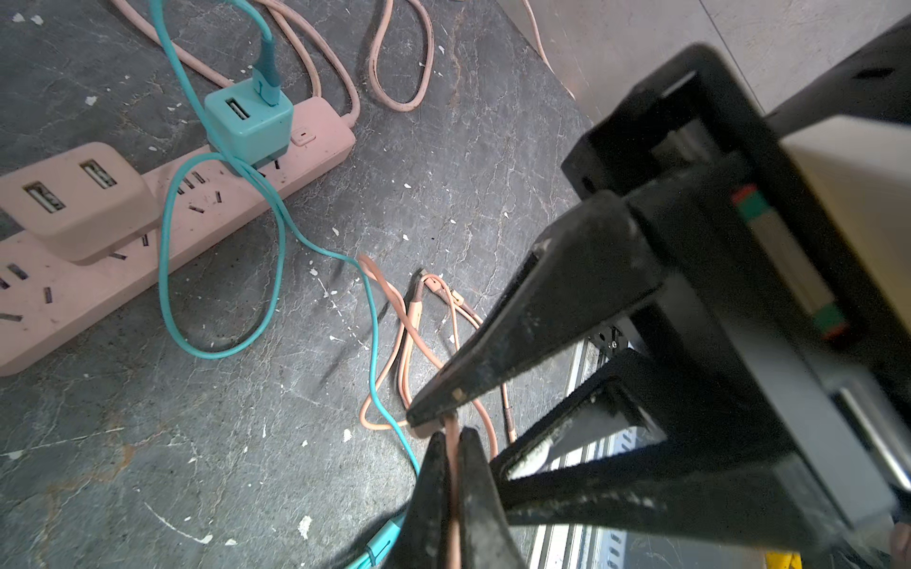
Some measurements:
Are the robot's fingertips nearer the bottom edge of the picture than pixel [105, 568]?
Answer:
no
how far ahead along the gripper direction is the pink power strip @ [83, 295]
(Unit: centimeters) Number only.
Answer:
7.2
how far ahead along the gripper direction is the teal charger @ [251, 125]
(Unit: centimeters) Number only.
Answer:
12.8
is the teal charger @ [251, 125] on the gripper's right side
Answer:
no
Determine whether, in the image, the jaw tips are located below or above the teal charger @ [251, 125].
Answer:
below
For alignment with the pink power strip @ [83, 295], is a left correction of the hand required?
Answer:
yes
